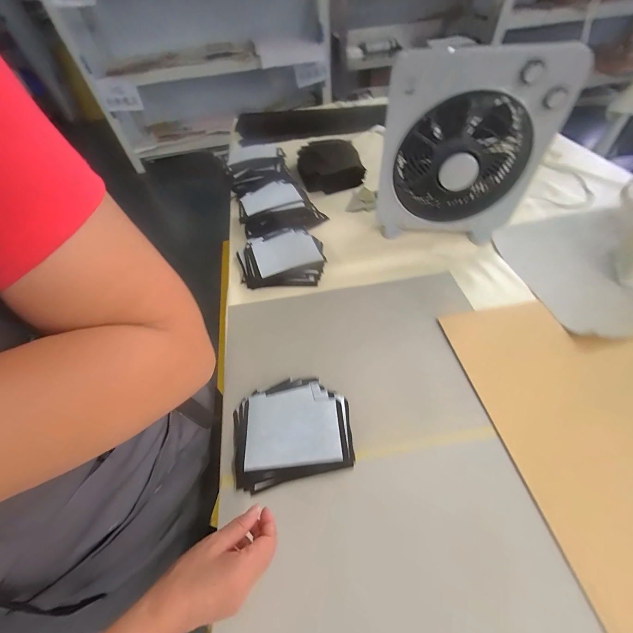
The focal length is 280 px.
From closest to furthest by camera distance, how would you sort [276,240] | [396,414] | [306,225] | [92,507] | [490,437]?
[92,507]
[490,437]
[396,414]
[276,240]
[306,225]

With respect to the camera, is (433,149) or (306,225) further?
(306,225)

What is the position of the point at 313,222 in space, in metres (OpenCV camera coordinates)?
(-0.009, -0.269, 0.814)

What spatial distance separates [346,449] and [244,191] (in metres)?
0.750

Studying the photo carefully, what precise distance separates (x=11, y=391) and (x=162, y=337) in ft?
0.228

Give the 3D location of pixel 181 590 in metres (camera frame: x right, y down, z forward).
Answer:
(-0.127, 0.259, 0.269)

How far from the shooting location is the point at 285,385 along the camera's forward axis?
52.8cm

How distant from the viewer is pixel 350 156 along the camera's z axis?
923 millimetres

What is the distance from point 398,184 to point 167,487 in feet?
2.544

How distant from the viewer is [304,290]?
0.688 m

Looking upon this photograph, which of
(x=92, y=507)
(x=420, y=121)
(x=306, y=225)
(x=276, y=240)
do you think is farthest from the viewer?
(x=306, y=225)

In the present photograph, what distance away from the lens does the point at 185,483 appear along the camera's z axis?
46.7cm

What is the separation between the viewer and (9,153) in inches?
5.33

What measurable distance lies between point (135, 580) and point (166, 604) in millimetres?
193

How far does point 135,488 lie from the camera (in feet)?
1.072

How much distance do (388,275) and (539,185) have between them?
1.640ft

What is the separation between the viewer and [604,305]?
0.648 m

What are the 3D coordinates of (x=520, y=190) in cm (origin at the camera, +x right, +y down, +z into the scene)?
(42.8, -26.5, 59.8)

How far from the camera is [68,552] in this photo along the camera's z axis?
0.258m

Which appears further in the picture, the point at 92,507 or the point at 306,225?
the point at 306,225

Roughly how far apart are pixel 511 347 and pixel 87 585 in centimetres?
79.0

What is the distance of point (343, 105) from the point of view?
1.352 m

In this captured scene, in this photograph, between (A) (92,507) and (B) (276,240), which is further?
(B) (276,240)
